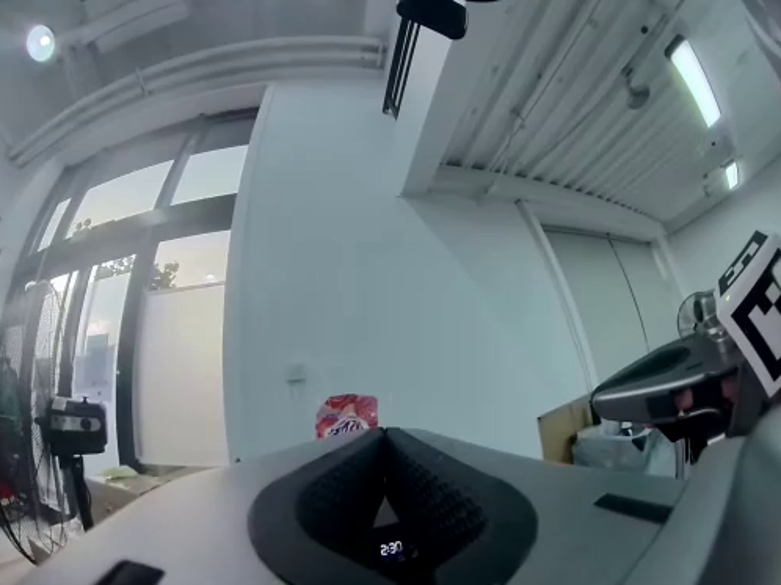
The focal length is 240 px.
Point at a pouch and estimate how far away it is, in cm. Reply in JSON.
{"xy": [345, 419], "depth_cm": 74.3}
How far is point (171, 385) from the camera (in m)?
1.29
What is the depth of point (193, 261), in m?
1.64
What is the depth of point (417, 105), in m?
1.20
